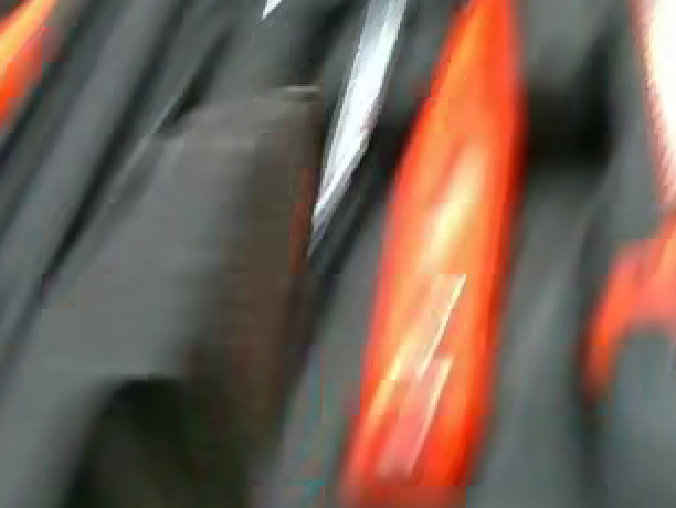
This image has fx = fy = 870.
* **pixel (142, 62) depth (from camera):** 185 millimeters
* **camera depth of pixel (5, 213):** 169 millimeters
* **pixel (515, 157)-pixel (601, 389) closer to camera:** Pixel (601, 389)
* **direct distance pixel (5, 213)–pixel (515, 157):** 95 millimeters
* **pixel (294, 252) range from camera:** 87 millimeters
